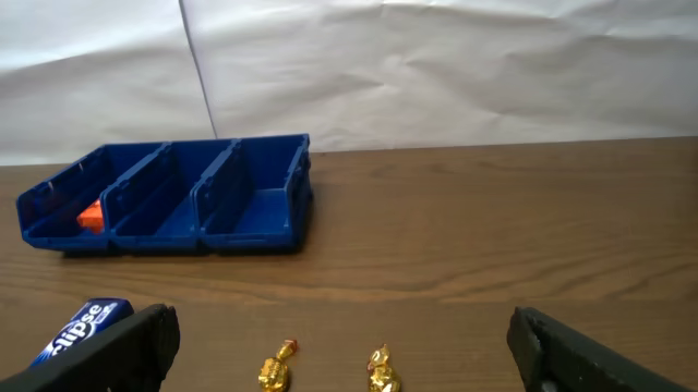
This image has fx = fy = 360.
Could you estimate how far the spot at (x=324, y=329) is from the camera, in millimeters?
~300 mm
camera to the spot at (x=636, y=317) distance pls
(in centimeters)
~29.0 cm
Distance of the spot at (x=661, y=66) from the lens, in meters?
~0.525 m
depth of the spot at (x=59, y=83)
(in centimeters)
~57.8 cm
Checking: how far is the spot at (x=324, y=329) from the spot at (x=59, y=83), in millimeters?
~609 mm
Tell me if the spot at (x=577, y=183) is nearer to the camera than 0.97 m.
yes
